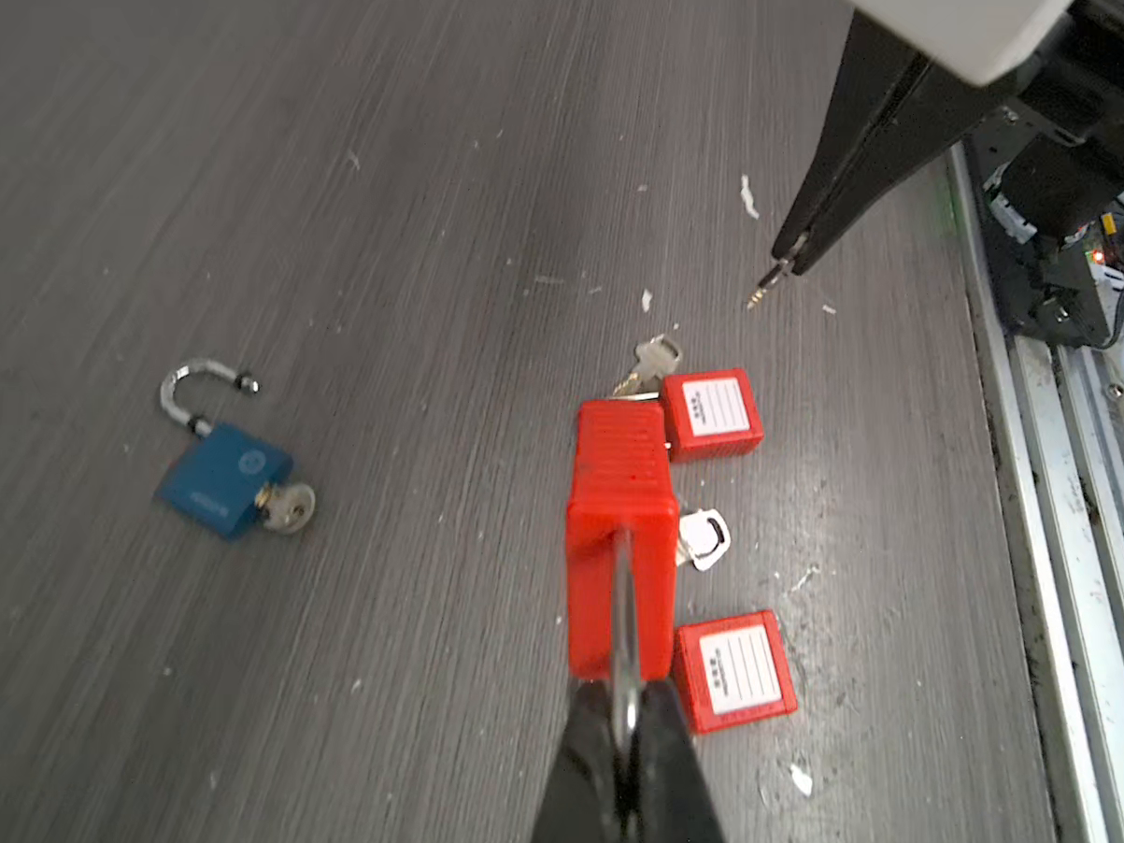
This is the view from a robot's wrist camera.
Counting objects from the left edge of the photo, would the blue padlock be counted before the key @ (657, 354)?
yes
Between the claim that the blue padlock is further left than the key @ (657, 354) and the claim that the key @ (657, 354) is further left than the blue padlock, which is mistaken, the second claim or the first claim?
the second claim
